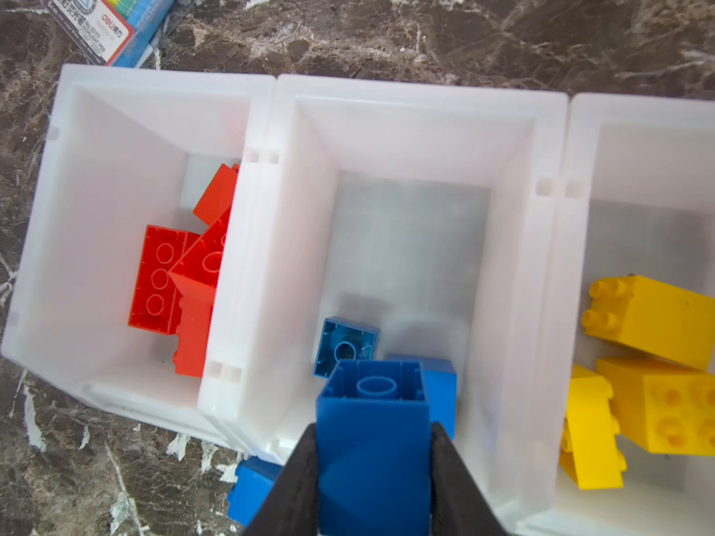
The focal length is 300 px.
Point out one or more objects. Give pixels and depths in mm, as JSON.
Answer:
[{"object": "blue brick", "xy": [372, 454], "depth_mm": 78}]

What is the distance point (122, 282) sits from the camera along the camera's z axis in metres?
0.199

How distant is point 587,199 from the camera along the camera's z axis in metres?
0.105

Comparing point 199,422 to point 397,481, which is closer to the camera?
point 397,481

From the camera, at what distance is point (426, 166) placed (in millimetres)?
173

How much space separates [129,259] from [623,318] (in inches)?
11.13

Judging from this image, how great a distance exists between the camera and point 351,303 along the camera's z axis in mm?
198

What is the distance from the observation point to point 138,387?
0.608 feet

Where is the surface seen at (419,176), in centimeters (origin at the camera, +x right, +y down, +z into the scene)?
(4.0, -5.5, 19.1)

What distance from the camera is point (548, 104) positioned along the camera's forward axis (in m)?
0.110

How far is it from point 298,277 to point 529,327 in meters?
0.109

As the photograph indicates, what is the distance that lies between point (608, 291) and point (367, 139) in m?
0.144

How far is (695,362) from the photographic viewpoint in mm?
130

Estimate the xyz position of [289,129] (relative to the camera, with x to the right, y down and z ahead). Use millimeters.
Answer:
(-29, -56, 133)

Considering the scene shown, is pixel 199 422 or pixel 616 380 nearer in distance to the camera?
pixel 616 380

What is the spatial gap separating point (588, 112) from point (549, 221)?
41mm

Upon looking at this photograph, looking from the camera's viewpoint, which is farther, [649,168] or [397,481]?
[649,168]

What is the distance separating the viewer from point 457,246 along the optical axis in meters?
0.187
